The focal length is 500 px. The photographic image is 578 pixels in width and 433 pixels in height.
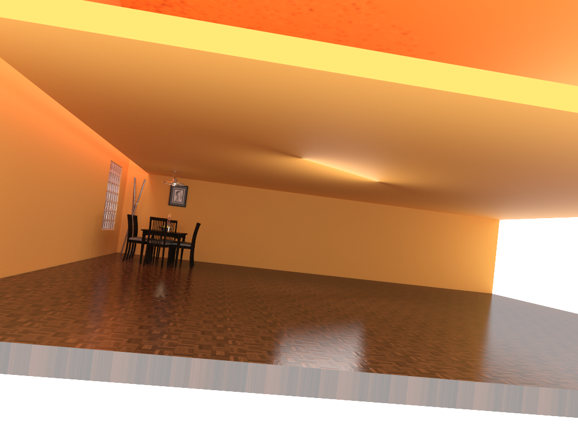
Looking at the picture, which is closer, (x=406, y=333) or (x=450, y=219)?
(x=406, y=333)

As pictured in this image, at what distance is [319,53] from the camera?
2.91m

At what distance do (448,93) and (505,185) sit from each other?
3.77 m

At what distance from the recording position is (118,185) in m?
9.76

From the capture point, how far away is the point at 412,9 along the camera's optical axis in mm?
7204

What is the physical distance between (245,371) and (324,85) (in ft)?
5.94

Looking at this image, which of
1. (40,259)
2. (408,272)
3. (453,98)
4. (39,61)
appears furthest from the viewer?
(408,272)

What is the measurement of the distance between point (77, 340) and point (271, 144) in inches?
125

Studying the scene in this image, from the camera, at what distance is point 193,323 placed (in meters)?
3.76

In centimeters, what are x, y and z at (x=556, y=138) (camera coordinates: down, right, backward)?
(-59, 204, -382)

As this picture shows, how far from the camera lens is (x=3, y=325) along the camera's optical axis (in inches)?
118

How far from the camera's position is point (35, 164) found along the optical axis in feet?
17.7

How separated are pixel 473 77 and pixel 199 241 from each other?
8304 millimetres

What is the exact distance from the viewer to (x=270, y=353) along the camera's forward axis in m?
3.10

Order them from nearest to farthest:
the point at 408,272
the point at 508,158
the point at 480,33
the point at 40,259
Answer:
the point at 508,158, the point at 40,259, the point at 480,33, the point at 408,272

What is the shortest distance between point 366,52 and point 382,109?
26.8 inches

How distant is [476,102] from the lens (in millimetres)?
3165

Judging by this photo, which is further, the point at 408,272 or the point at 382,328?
the point at 408,272

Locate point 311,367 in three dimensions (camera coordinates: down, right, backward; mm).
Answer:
(867, 131, -2875)

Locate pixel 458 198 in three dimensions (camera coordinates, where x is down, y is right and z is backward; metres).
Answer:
(-0.31, 2.83, -8.34)

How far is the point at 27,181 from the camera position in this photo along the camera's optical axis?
5235 millimetres

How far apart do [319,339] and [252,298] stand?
2.00 metres
